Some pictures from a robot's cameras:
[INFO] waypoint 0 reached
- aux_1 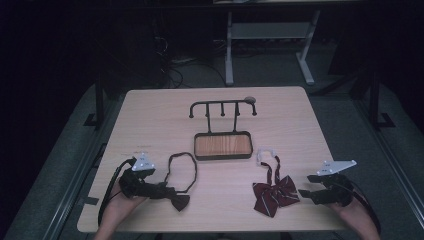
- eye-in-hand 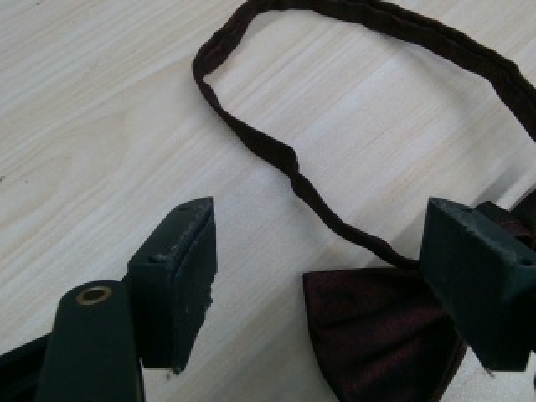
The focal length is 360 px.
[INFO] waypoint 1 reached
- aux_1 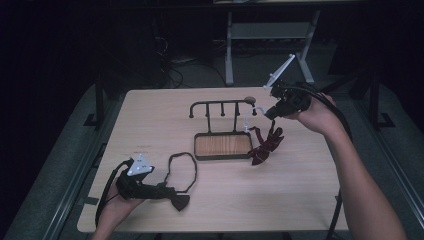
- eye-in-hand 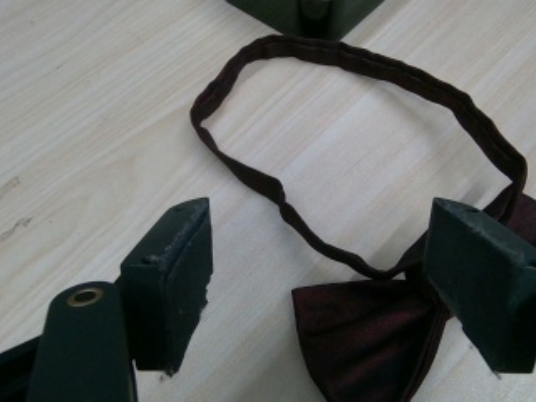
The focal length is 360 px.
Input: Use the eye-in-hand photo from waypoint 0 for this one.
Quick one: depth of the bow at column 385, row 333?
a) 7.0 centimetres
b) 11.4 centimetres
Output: b) 11.4 centimetres
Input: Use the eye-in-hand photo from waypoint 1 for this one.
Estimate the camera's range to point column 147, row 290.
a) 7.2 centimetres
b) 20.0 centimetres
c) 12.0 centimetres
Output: a) 7.2 centimetres
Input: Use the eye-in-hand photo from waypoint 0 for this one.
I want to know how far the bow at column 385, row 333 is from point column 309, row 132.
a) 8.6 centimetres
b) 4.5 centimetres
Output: a) 8.6 centimetres
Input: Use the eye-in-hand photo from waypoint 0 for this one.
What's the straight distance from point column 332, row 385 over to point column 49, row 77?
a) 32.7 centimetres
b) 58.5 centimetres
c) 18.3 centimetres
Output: c) 18.3 centimetres
